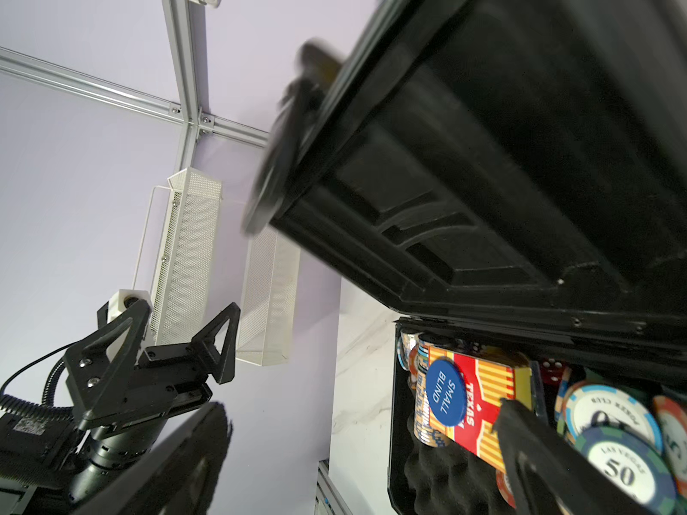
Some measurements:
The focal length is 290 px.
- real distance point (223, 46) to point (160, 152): 282 millimetres
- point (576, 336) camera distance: 175 millimetres
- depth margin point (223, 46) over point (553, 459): 442 millimetres
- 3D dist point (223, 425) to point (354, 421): 554 millimetres
